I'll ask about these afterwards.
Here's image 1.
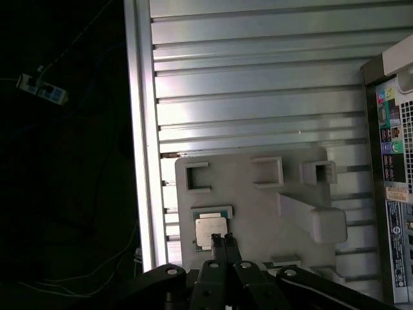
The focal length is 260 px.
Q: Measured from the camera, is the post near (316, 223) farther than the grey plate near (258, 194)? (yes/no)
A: No.
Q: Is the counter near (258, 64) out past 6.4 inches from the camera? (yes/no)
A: Yes.
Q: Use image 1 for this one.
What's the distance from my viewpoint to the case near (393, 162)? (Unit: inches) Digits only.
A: 13.0
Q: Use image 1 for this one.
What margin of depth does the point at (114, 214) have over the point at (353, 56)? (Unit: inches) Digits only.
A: 32.3
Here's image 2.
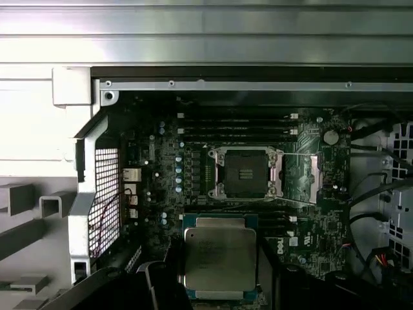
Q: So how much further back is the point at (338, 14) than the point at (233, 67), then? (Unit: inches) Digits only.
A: 6.3
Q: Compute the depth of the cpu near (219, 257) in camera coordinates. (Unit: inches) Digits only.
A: 5.9
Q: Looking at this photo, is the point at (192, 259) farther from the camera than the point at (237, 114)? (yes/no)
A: No.
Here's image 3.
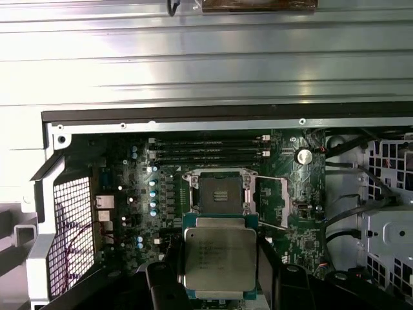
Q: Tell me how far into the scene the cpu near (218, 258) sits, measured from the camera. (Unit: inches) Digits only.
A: 6.0
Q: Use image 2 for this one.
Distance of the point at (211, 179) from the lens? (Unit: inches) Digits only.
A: 13.9
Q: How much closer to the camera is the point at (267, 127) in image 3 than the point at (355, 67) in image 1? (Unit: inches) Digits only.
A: 6.8
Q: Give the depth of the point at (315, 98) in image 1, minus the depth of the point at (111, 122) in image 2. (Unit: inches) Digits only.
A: 5.6
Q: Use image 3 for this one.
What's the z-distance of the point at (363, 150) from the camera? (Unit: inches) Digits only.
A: 14.0
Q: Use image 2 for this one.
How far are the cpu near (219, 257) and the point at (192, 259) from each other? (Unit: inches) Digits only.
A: 0.6
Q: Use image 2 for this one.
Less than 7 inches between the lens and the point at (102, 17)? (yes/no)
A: No.
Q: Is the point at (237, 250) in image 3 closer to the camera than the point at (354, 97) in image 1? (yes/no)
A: Yes.
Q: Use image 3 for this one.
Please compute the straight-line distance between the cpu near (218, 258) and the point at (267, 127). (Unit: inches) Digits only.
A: 4.0
